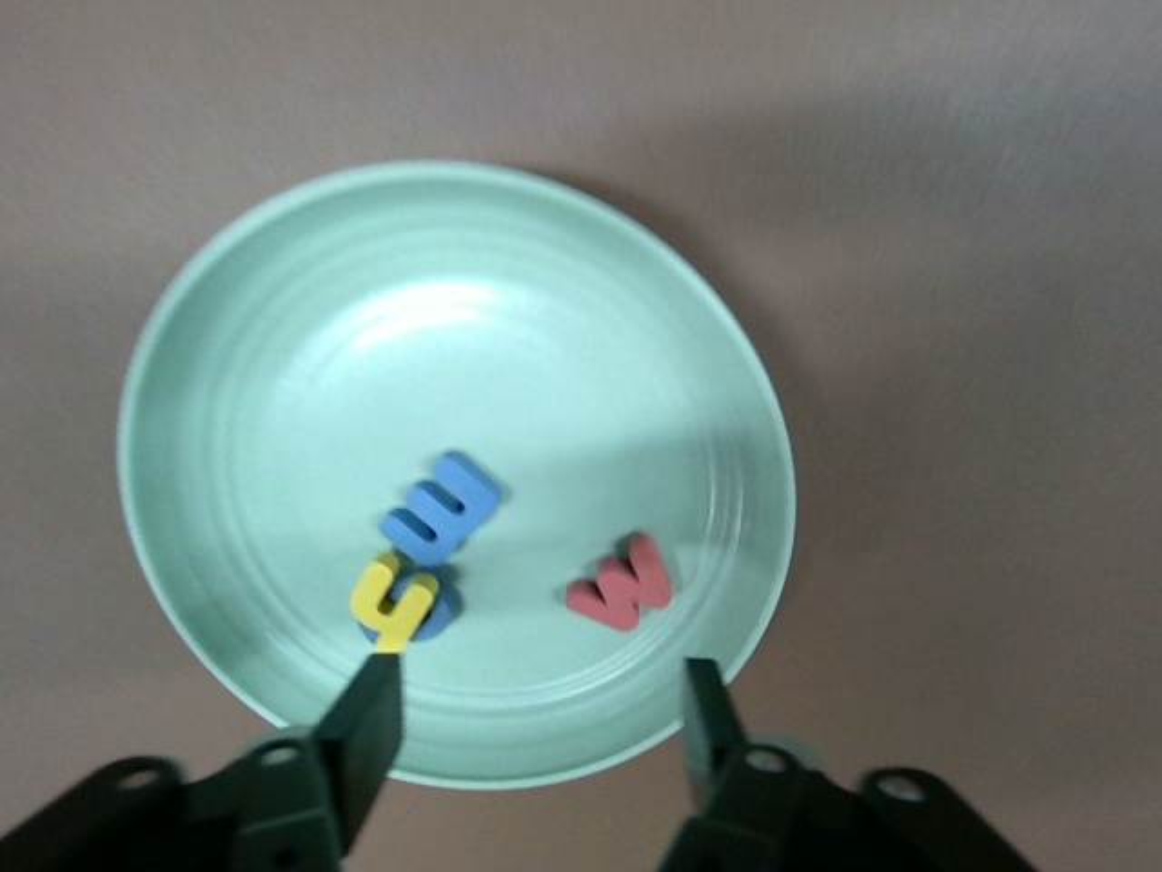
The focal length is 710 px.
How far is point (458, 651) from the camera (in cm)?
24.6
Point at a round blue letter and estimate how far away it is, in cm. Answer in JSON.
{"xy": [433, 616], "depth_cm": 23.6}
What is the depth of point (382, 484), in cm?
22.8
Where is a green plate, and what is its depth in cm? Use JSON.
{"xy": [456, 327], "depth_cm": 21.0}
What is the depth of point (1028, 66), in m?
0.185
